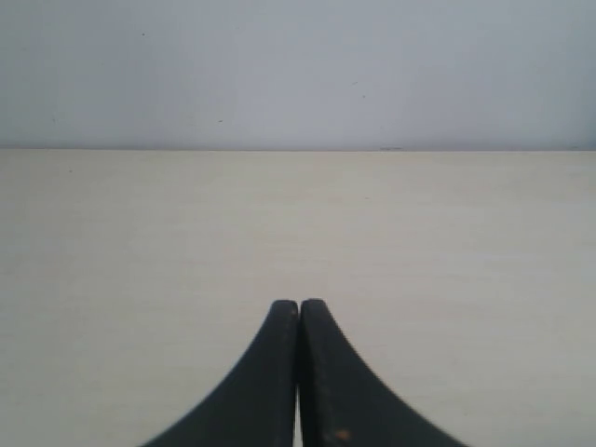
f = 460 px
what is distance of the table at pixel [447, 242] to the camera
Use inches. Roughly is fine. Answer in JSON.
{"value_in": 19}
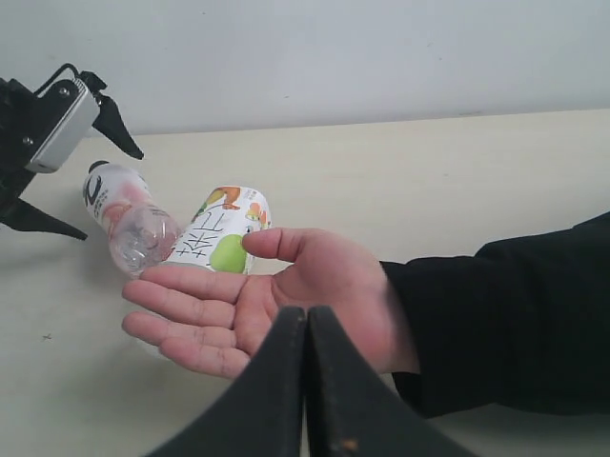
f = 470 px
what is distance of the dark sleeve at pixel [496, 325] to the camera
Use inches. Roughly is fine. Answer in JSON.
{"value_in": 9}
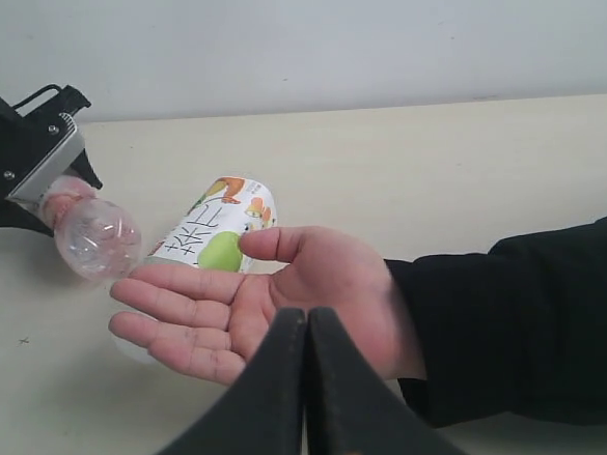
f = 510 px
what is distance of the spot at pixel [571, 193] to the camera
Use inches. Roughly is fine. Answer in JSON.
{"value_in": 19}
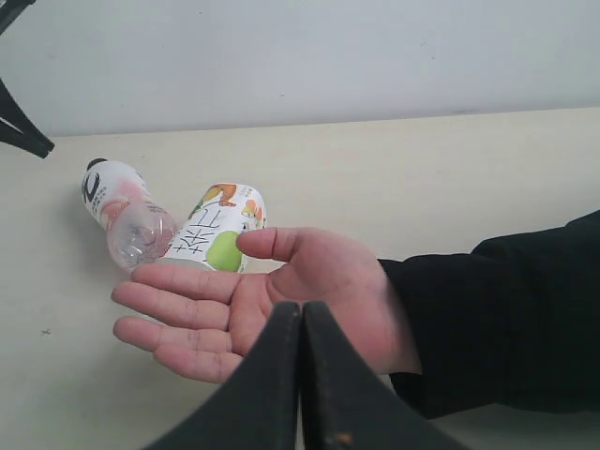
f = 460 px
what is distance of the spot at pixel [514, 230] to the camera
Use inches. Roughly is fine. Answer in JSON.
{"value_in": 18}
